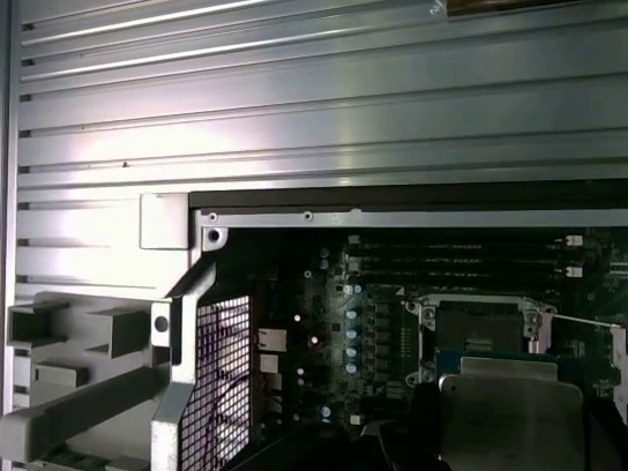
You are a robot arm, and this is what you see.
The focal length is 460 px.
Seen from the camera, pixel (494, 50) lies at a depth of 319 mm.
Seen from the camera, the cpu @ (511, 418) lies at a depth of 147 mm.
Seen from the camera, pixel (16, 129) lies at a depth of 455 mm.
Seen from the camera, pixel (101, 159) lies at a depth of 422 mm.
